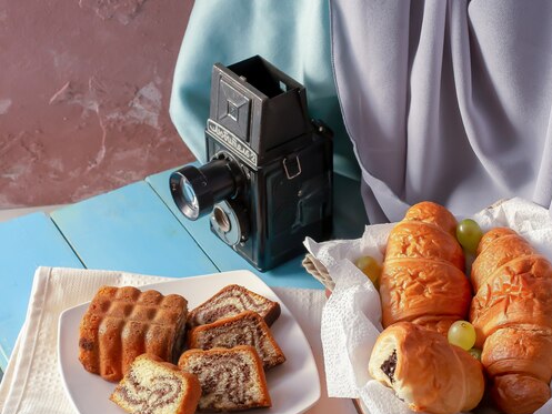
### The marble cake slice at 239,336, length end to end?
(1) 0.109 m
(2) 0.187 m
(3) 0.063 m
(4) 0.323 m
3

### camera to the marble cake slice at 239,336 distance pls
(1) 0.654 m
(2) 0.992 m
2

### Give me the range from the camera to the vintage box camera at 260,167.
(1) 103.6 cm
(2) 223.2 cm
1

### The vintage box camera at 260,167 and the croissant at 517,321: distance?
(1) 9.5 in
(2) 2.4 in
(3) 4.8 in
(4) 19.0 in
1

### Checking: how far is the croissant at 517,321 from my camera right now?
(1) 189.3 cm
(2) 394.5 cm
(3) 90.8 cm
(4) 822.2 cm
3

